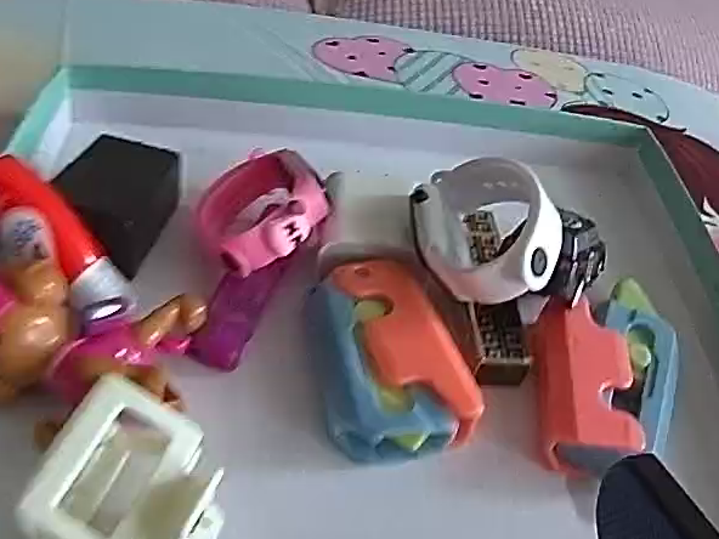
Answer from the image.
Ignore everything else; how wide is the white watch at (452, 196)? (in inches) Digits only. 1.9
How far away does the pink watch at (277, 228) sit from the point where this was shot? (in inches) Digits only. 10.1
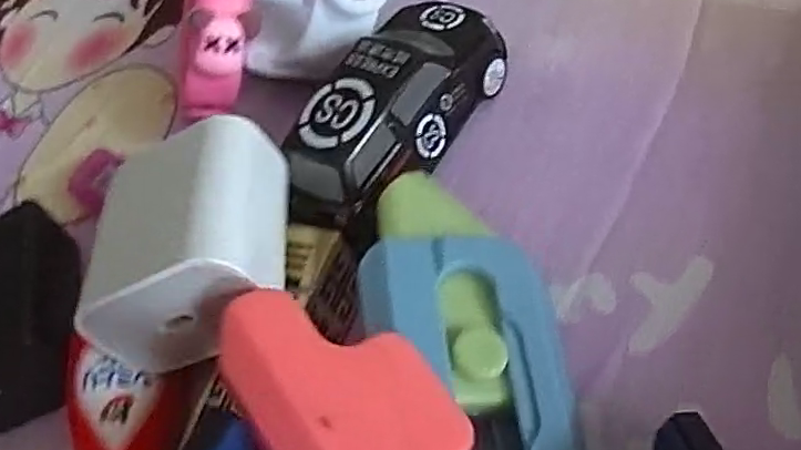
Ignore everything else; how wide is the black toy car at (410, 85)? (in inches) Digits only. 1.3
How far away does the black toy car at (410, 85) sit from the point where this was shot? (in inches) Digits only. 6.1
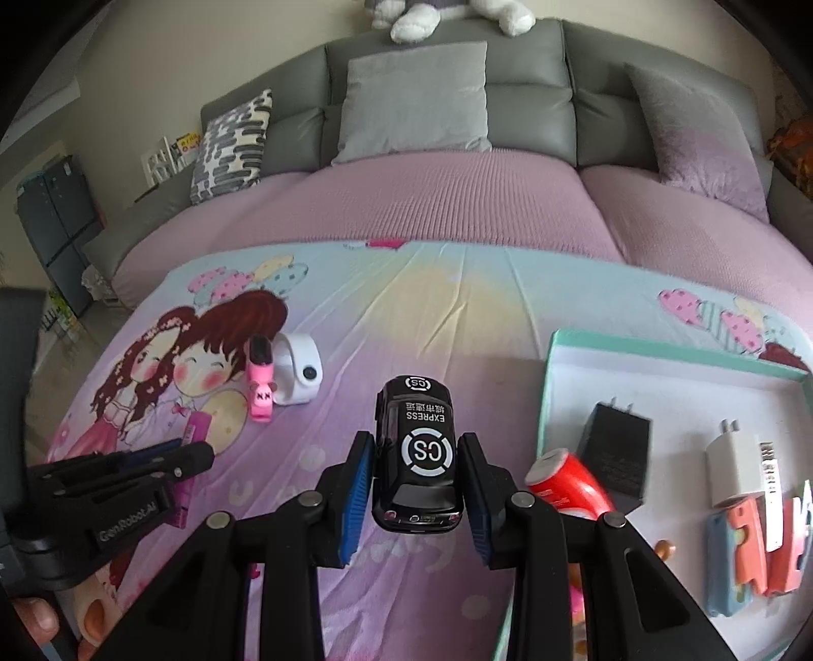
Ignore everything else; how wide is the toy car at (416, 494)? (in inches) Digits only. 1.1
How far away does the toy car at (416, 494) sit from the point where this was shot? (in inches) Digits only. 3.7
